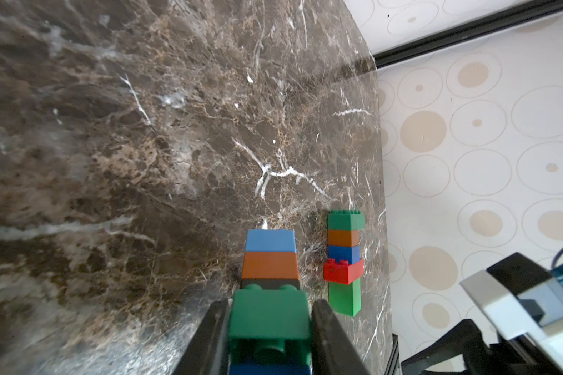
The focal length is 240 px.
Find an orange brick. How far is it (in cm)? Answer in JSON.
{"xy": [262, 264], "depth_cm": 11.2}
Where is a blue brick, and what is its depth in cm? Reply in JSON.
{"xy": [265, 240], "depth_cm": 12.4}
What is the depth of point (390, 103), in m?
0.704
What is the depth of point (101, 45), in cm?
11.8
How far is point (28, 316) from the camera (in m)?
0.092
